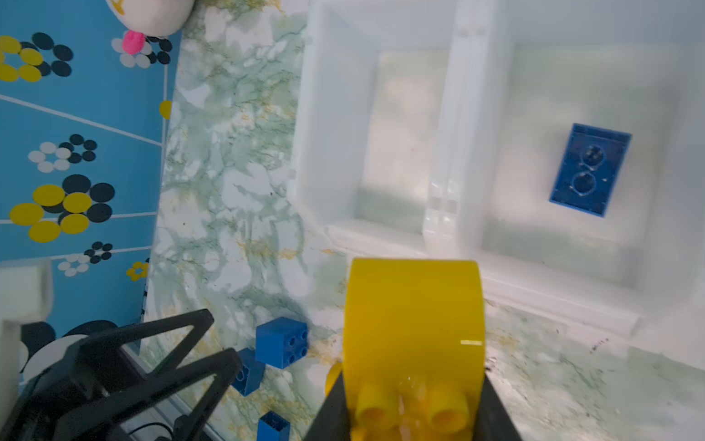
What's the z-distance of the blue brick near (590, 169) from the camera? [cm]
16.3 cm
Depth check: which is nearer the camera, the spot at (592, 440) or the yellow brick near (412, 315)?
the yellow brick near (412, 315)
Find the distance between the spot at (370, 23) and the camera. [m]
0.221 m
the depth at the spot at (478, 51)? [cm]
14.7 cm
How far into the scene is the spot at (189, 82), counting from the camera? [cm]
43.3 cm
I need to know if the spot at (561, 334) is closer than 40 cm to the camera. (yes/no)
yes
